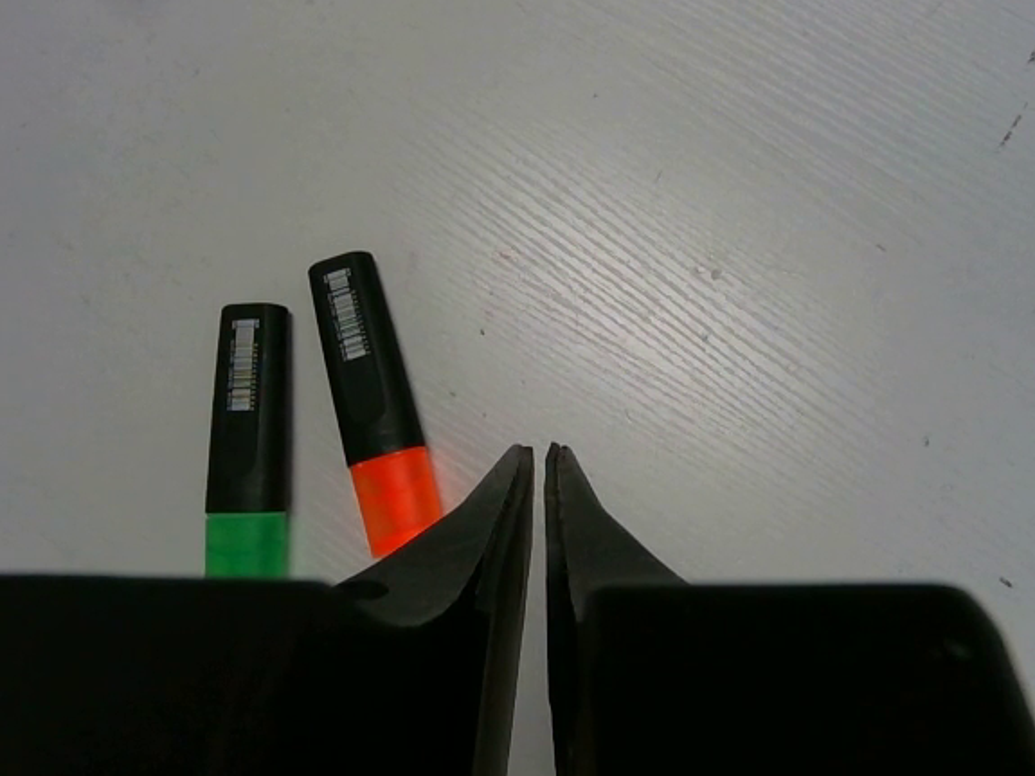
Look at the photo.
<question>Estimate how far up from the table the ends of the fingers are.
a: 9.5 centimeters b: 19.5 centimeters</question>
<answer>a</answer>
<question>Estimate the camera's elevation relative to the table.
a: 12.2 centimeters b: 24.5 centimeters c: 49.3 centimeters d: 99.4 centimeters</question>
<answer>b</answer>
